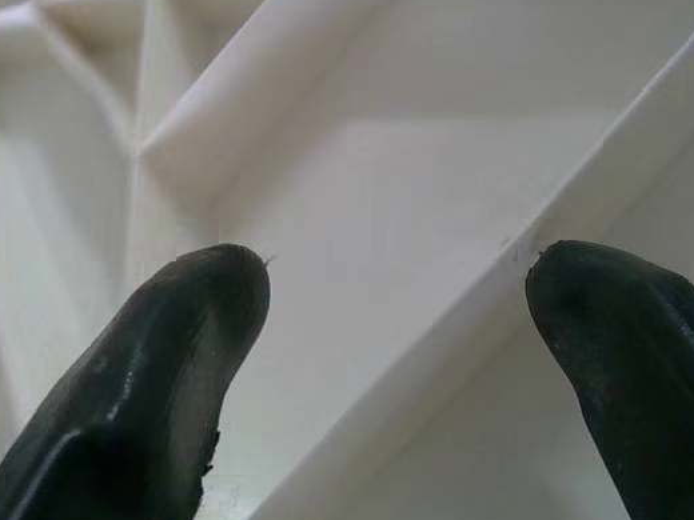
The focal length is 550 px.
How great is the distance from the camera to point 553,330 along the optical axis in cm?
9.4

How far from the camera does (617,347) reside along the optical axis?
7.3cm

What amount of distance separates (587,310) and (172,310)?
2.33 inches

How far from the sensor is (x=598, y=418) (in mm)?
81

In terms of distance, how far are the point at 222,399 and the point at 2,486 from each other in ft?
0.105

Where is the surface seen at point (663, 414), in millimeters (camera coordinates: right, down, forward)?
(37, 18, 64)

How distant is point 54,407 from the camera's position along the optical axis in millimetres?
60

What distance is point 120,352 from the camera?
6.3 centimetres

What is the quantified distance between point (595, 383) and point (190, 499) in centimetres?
5.9

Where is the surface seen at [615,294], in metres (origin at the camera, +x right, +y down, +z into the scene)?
(0.037, 0.005, 0.074)

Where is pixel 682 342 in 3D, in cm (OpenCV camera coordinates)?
(3.9, 1.0, 6.3)

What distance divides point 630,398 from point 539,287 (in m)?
0.030

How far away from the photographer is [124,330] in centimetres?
6.7

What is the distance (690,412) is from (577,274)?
2.9 centimetres

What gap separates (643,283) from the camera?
7.1 cm

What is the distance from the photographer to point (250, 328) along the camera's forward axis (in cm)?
9.7

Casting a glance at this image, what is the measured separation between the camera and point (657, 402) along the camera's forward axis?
6.5 cm
